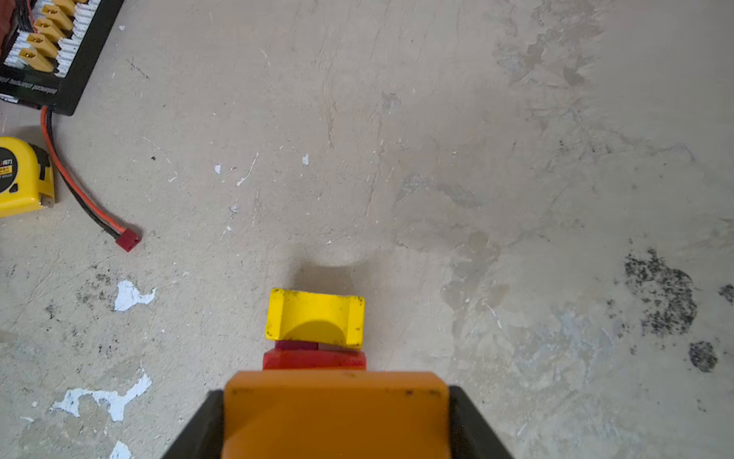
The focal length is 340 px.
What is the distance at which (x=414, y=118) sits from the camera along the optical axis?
11.19 inches

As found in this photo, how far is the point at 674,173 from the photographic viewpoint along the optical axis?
0.956 ft

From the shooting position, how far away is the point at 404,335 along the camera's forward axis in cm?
24.7

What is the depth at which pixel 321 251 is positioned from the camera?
0.254 meters

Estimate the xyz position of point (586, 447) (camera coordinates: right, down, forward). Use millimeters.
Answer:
(141, 132, 243)

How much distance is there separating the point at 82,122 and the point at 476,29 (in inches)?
13.78

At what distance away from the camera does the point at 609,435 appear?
24.6cm

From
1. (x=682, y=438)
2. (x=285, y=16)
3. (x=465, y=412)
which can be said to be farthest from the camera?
(x=285, y=16)

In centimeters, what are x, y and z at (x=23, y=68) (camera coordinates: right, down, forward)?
(-28.9, -12.7, 25.0)

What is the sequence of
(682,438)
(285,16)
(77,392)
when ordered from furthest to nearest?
1. (285,16)
2. (682,438)
3. (77,392)

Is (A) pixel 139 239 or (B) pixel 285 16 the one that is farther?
(B) pixel 285 16

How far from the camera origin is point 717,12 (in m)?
0.331

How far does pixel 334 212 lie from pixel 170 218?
0.129 m

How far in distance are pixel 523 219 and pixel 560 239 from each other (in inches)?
1.15

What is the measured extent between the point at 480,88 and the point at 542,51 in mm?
66

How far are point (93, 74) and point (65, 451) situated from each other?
0.277 metres

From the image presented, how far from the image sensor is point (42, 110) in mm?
245

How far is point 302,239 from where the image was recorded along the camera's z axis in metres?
0.255

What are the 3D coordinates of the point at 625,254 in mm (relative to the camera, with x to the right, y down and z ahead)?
(187, 16, 273)

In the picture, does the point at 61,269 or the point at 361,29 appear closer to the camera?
the point at 61,269

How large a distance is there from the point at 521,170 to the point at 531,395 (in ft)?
0.500

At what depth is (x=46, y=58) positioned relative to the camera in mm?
255

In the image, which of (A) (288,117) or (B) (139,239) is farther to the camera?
(A) (288,117)
